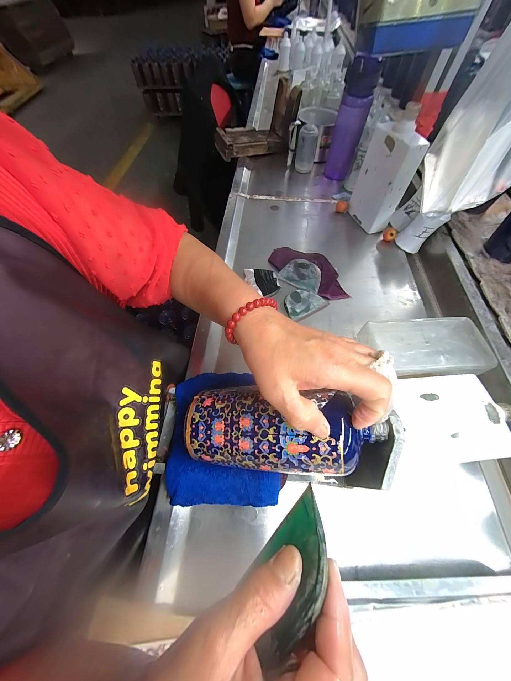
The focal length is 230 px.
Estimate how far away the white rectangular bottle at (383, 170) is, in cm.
50.2
